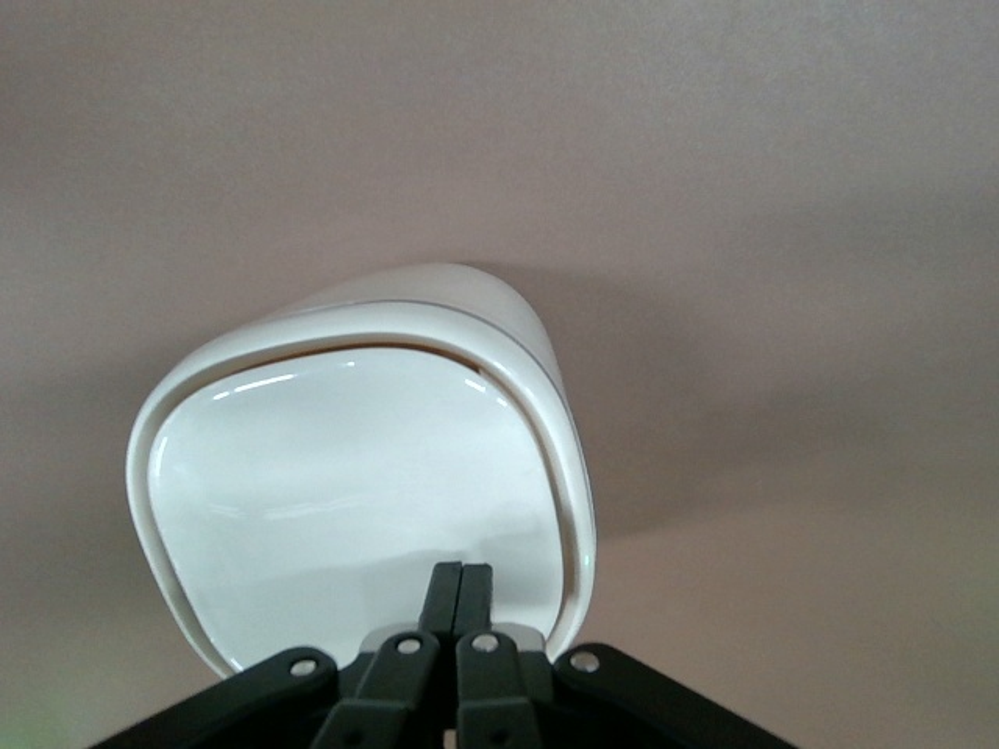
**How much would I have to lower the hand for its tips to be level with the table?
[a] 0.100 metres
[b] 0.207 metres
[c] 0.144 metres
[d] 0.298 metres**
c

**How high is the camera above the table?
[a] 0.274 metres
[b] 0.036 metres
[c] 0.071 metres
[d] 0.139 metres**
a

